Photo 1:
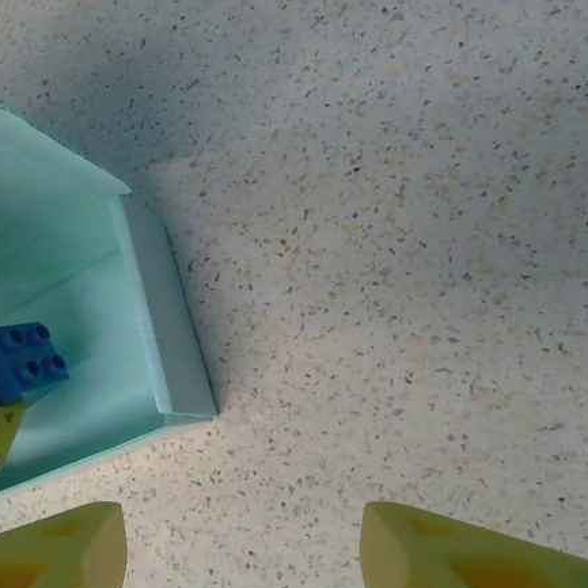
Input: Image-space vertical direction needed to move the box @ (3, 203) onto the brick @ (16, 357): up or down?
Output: down
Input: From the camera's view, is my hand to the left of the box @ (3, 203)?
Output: nope
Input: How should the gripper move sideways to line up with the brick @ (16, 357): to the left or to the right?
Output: left
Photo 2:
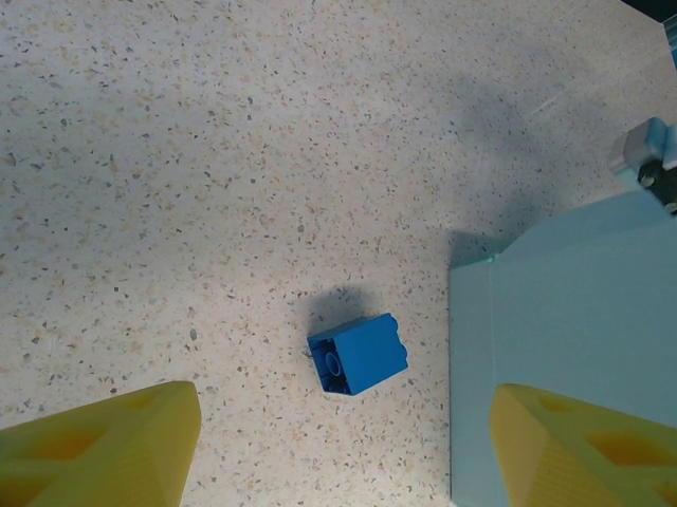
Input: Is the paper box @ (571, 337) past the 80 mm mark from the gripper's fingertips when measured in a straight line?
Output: yep
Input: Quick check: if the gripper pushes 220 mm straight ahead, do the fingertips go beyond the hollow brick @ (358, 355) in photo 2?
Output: yep
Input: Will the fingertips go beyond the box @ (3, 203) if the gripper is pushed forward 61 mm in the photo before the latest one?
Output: nope
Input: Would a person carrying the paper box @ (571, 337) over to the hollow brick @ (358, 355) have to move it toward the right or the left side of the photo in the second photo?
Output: left
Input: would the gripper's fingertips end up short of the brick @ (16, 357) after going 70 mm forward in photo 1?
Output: yep
